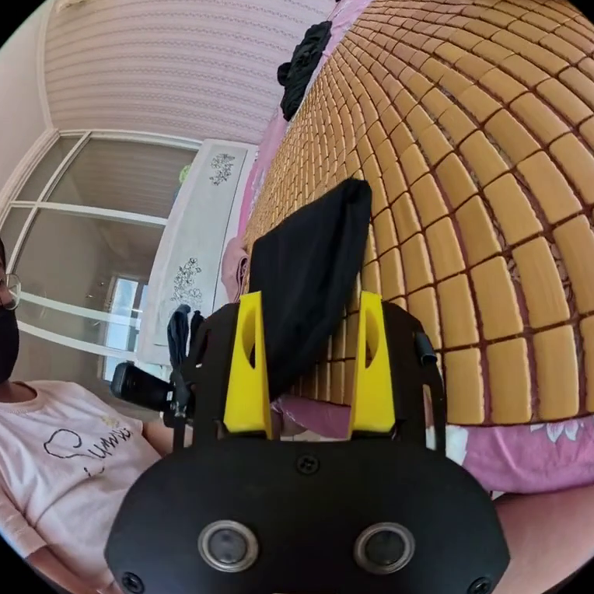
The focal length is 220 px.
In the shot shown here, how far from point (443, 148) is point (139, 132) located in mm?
2483

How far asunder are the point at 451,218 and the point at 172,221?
5.276 ft

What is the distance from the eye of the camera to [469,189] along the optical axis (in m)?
0.094

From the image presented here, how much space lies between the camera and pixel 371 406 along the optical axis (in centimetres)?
6.2

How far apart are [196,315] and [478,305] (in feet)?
3.023

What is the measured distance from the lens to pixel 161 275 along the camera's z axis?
121.1cm

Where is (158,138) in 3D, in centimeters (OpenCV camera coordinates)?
(-131.7, -146.7, 147.8)

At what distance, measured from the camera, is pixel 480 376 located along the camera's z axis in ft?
0.259

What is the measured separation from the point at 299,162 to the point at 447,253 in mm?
456

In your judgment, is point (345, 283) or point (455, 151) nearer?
point (455, 151)

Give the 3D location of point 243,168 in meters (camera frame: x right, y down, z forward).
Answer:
(-0.454, -1.062, 1.600)

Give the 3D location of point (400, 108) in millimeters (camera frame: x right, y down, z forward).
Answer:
(99, -185, 149)

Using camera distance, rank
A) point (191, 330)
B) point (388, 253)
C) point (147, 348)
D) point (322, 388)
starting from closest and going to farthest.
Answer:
point (388, 253) → point (322, 388) → point (191, 330) → point (147, 348)

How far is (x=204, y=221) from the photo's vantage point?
138.7cm

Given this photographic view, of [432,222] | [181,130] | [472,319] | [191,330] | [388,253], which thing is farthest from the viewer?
[181,130]

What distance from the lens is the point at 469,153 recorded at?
90mm

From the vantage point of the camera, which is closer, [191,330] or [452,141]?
[452,141]

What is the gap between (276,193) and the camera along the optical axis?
59.5 centimetres

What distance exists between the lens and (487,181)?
82mm

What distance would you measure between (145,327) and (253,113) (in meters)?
1.802

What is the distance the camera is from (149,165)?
1.632 m

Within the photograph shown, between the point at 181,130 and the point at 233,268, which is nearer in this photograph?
the point at 233,268

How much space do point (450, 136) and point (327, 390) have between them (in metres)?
0.241
